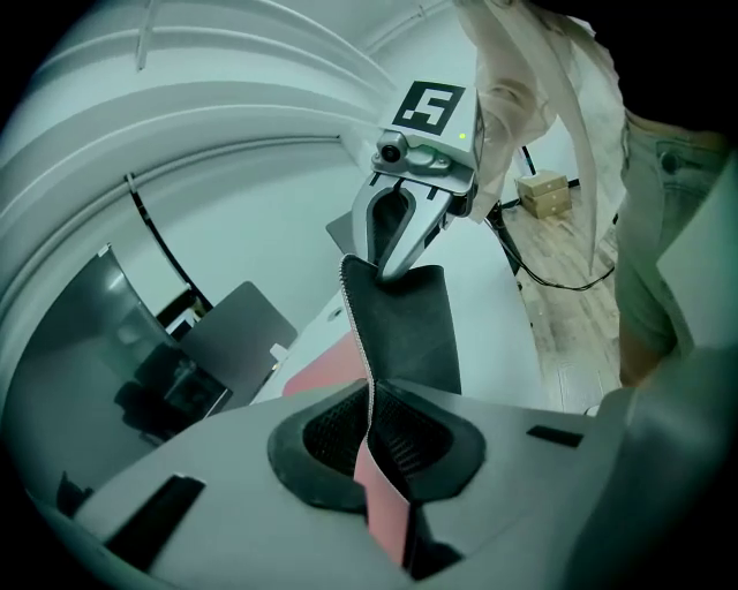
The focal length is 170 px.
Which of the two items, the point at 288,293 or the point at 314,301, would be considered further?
the point at 314,301

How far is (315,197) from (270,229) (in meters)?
0.453

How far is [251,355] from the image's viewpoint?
41.3 centimetres

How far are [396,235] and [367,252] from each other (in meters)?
0.031

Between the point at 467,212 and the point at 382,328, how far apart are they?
0.475ft

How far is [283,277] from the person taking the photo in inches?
31.96

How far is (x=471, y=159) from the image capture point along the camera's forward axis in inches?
4.10

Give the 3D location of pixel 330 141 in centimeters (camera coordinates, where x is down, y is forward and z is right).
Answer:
(-148.1, 133.6, -38.8)

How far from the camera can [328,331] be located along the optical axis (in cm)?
47.9

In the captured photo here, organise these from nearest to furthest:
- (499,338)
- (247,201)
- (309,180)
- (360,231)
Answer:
(360,231) → (499,338) → (247,201) → (309,180)

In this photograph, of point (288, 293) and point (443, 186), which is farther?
point (288, 293)

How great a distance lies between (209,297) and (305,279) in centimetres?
46.7

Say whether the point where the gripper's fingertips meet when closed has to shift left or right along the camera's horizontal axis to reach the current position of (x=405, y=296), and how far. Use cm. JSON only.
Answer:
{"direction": "right", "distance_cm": 2.4}

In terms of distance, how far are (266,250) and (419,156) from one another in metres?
0.860

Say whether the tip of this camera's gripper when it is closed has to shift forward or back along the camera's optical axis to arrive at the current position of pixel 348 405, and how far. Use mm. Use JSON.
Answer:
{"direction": "back", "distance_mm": 28}

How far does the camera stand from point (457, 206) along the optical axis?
15.3 centimetres

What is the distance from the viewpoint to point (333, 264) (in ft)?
3.542

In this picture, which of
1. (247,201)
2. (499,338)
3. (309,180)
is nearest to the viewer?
(499,338)

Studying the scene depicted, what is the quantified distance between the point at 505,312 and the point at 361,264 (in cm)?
20.8

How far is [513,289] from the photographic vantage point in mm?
223

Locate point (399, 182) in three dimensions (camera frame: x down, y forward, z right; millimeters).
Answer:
(-108, 150, 28)

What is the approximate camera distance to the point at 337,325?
0.472 m

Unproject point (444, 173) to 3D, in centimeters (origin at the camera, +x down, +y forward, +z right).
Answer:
(-10.3, 12.3, 6.2)

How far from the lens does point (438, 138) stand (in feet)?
0.340

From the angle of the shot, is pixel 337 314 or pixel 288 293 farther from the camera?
pixel 288 293

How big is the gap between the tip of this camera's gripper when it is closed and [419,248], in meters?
0.105

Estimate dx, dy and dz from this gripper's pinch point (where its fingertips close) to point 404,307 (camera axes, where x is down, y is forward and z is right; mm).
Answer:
(-42, 44, 22)
